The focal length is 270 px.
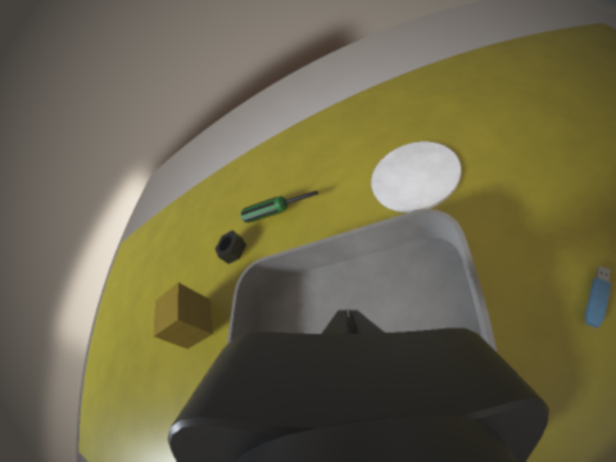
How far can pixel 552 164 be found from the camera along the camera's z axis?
0.19 m

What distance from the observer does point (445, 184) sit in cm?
24.8

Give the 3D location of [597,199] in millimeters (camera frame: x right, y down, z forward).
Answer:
(266, -30, 145)

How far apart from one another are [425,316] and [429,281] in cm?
3.0

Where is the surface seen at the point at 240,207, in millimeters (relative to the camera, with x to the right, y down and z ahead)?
(-110, -39, 433)

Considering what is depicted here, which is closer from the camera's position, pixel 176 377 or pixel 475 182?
pixel 475 182

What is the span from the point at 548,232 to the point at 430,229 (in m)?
0.11

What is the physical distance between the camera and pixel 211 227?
1.480 feet

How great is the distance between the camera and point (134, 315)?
45.6 centimetres

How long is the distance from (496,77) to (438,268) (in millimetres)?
331

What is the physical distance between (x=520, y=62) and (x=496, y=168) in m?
0.27

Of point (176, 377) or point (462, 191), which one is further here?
point (176, 377)

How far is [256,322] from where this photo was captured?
0.28 meters

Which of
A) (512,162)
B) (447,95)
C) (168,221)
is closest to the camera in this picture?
(512,162)

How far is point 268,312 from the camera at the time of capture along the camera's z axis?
0.919 feet

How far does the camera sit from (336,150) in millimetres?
381

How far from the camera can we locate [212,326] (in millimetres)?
318
